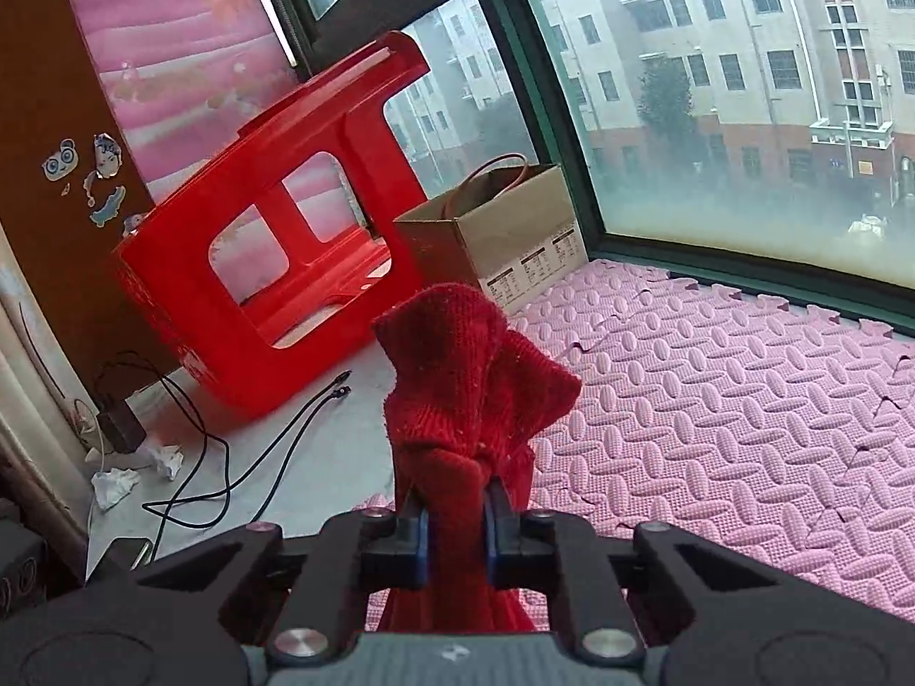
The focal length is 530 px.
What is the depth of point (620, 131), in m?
0.556
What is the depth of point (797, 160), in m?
0.391
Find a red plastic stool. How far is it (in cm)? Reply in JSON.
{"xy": [225, 343], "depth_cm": 57.6}
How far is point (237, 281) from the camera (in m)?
0.982
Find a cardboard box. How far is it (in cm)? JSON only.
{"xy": [511, 244], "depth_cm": 59.1}
